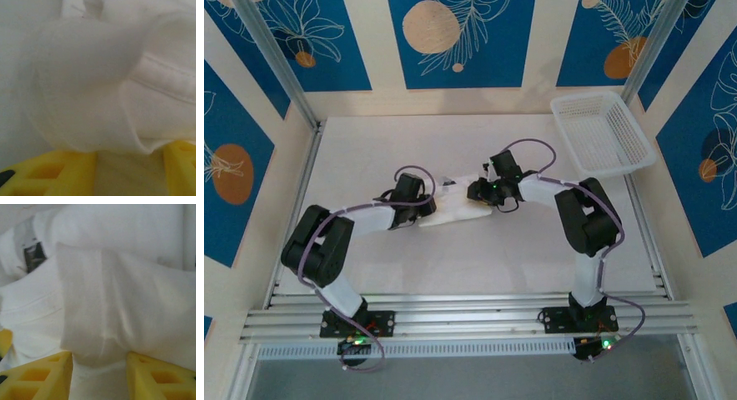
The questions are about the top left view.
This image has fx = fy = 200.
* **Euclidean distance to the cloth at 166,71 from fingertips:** 1.7 in
